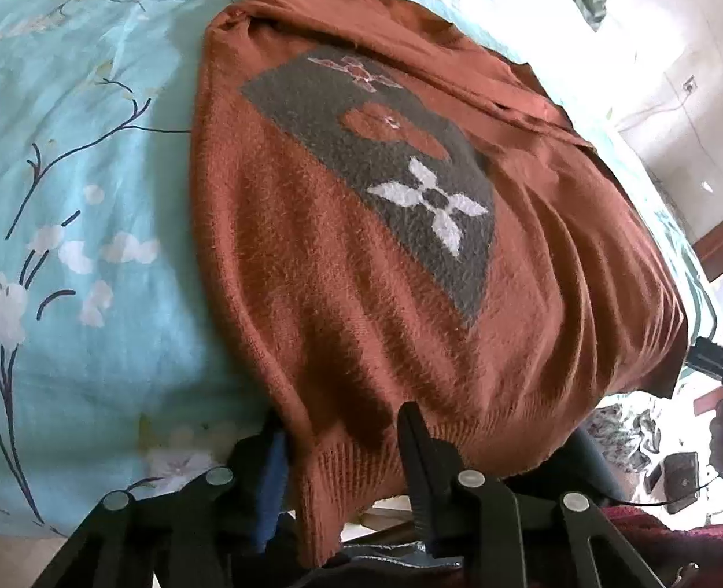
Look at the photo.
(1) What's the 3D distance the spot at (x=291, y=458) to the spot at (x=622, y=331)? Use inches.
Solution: 9.7
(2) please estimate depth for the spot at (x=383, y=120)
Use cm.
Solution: 18.2
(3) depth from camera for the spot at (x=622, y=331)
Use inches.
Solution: 8.4
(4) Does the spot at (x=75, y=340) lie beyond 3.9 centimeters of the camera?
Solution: yes
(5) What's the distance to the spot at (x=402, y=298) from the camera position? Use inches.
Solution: 5.1
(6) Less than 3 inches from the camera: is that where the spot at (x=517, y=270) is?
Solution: no
